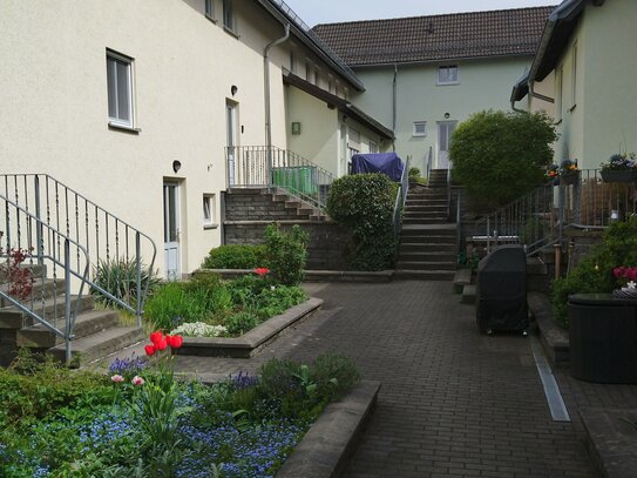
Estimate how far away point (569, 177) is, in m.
10.297
